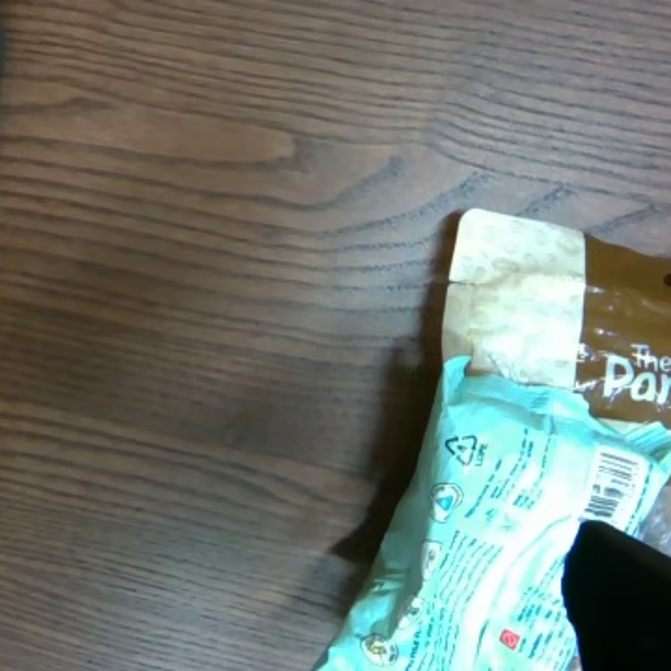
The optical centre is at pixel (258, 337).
(1) How would the fingertips need to move, in meters along the camera axes x right, y down, z forward, to reach the teal packet? Give x, y, z.
Solution: [0.081, 0.006, 0.085]
